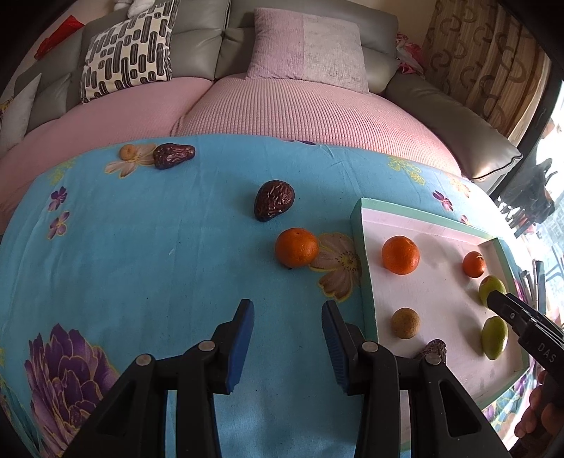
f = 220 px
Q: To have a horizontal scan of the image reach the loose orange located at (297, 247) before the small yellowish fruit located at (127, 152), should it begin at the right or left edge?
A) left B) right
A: B
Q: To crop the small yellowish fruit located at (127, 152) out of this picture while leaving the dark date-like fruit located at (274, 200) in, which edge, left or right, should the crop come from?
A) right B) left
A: B
